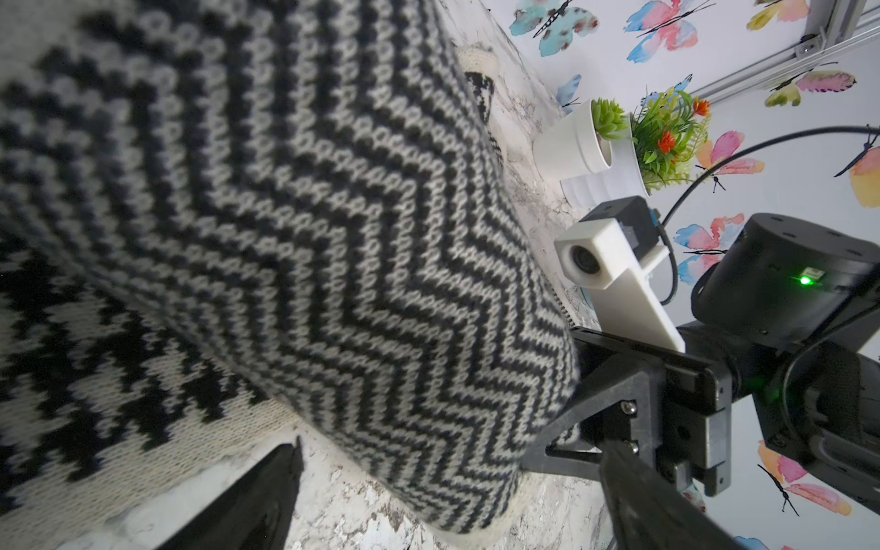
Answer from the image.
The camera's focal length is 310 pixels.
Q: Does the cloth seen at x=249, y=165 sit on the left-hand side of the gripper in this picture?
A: yes
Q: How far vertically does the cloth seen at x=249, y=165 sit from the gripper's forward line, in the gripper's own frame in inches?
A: Go 3.1 in up.
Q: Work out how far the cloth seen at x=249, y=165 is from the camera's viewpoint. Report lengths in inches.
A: About 2.3 in from the camera.
